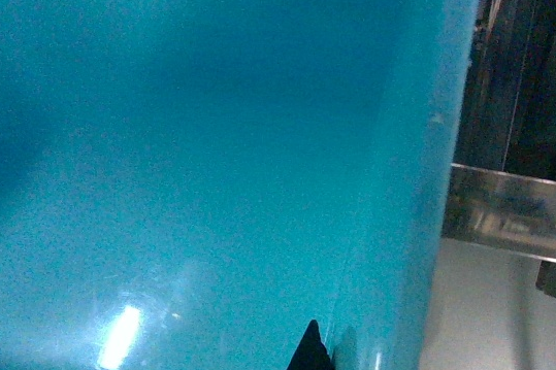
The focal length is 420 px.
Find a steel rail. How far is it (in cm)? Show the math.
Pixel: (531, 220)
Edge pixels: (526, 253), (539, 179)
Apparent span = sqrt((539 - 526)^2 + (253 - 179)^2) = 75 px
Real span ≈ 3.7 cm
Distance = focal length * real span / apparent span = 420 * 3.7 / 75 = 20.7 cm
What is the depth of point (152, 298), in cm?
16.9
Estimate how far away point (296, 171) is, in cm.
16.2
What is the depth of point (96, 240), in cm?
17.5
